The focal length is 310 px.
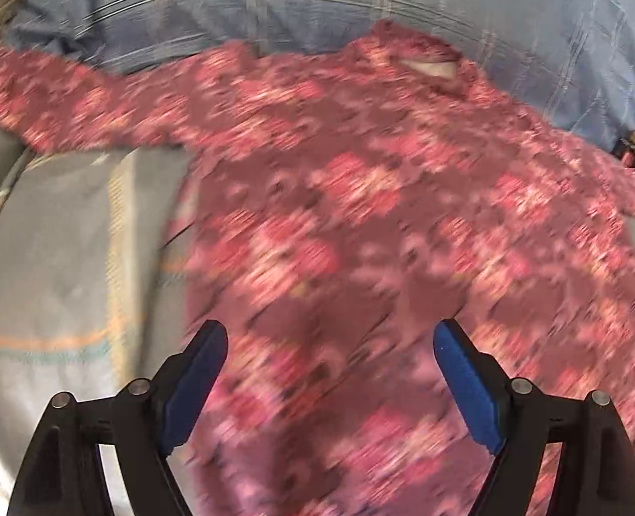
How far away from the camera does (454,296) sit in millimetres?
158

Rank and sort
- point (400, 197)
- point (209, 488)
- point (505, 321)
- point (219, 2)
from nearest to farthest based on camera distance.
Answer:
point (209, 488) → point (505, 321) → point (400, 197) → point (219, 2)

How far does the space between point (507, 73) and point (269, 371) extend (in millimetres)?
387

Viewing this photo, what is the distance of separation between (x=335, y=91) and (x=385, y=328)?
0.207 m

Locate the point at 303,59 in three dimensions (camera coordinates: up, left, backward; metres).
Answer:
(0.207, 0.017, -0.276)

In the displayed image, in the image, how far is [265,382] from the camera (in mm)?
130

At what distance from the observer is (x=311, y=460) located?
0.120 meters

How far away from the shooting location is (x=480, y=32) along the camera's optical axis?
0.787 ft

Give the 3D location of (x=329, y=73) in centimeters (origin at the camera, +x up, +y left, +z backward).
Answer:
(17.9, -1.0, -26.1)

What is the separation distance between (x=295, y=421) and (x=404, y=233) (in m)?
0.118

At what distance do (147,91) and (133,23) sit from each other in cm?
14.8

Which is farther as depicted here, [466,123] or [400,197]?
[466,123]

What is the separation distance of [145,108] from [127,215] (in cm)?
11.6

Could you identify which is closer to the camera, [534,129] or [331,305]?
[331,305]

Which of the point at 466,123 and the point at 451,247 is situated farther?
the point at 466,123

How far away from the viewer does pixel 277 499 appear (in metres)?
0.110

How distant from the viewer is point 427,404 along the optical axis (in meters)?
0.133

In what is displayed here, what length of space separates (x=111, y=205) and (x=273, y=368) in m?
0.149

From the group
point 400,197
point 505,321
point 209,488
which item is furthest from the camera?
point 400,197

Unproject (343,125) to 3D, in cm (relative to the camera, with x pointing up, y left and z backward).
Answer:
(9.9, -1.9, -21.5)

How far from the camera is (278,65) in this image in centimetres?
26.5

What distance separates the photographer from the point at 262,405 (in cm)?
12.5

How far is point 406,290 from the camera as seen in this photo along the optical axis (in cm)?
15.9
